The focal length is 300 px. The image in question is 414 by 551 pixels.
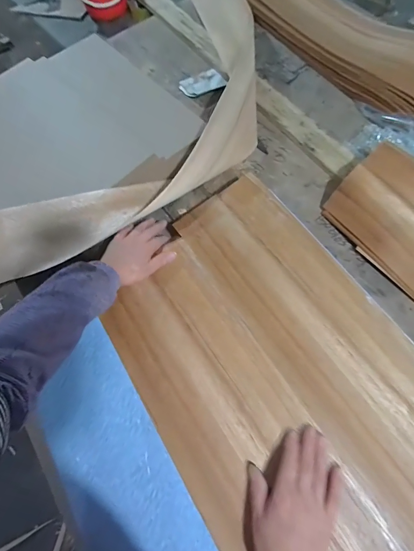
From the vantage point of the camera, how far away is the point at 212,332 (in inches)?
19.61

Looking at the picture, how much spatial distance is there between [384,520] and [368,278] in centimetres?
38.2

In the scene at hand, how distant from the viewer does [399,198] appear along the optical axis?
0.59m

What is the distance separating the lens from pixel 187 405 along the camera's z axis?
0.46 metres

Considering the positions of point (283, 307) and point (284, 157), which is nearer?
point (283, 307)

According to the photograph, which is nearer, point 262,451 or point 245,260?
point 262,451

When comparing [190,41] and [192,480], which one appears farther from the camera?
[190,41]

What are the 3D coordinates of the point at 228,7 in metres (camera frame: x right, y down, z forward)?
(0.065, -0.819, 0.920)

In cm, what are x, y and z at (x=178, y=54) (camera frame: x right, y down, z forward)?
(-8.3, -65.0, 88.6)

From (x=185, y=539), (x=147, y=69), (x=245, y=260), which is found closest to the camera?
(x=185, y=539)

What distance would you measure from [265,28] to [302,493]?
1165mm

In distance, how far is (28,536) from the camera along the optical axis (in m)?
1.12

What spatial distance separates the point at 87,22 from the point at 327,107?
948 millimetres

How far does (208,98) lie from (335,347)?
72.9 cm

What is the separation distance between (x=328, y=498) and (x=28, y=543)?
131.0 centimetres

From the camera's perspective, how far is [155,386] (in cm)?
47.2

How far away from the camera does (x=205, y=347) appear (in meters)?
0.49

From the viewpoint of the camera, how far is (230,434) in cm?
43.6

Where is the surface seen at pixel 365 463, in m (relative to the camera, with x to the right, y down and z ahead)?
(0.216, 0.257, 0.412)

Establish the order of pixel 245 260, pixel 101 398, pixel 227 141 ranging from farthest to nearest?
1. pixel 227 141
2. pixel 245 260
3. pixel 101 398

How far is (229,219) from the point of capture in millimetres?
580

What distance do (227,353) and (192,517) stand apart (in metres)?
0.22

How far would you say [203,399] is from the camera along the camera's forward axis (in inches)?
18.12
